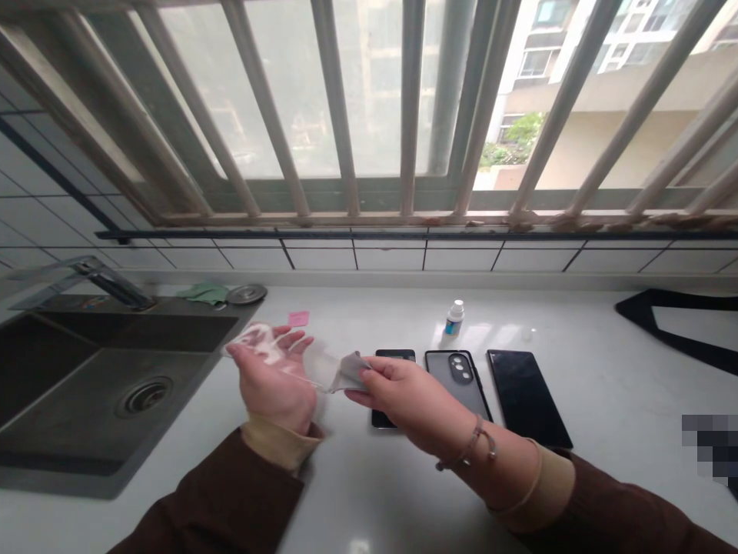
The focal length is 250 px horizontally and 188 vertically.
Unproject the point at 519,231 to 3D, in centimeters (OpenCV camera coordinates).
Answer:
(28.3, -11.1, 44.7)

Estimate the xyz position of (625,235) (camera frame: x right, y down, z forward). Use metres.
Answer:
(0.475, -0.100, 0.431)

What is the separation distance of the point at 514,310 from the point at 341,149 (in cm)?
49.4

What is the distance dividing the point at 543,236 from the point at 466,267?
15.9cm

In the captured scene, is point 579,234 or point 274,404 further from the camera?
point 579,234

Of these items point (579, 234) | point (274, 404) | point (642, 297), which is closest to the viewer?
point (274, 404)

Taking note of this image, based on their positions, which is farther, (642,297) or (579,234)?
(642,297)

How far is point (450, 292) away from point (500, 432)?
0.35 metres

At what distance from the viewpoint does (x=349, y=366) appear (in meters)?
0.33

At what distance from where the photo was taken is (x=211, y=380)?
40.7 cm

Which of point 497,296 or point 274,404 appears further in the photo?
point 497,296

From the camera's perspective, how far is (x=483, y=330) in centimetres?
44.7

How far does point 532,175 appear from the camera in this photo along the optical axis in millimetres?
382

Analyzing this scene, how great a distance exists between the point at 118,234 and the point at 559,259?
94.3 centimetres

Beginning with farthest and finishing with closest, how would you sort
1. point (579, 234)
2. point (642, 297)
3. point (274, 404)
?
point (642, 297) → point (579, 234) → point (274, 404)

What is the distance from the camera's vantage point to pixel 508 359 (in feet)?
1.28

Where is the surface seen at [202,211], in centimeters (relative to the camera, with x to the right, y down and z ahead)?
(-32.5, -17.0, 50.5)

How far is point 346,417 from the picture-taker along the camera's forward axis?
34.4cm

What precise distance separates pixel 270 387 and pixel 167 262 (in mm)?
564

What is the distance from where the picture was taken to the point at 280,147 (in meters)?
0.40

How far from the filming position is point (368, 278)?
57.0cm

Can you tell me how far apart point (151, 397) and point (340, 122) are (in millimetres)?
878

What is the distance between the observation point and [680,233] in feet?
1.37
